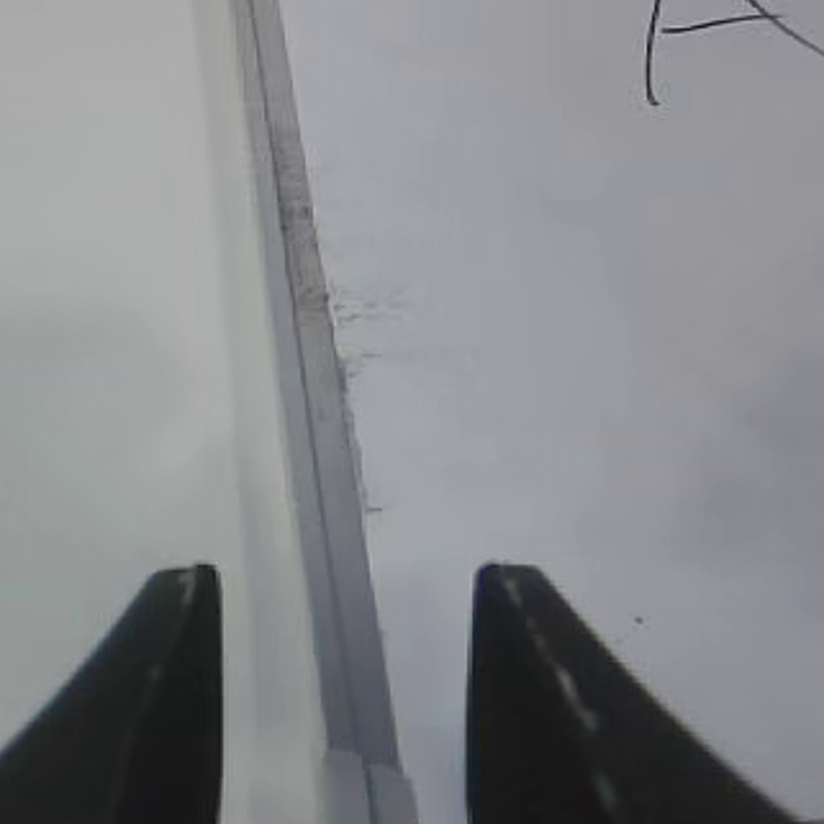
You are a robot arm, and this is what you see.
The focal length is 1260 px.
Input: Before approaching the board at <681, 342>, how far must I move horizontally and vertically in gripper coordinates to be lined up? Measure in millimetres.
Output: right: 104 mm; down: 66 mm
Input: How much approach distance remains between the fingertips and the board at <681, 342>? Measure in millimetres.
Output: about 255 mm
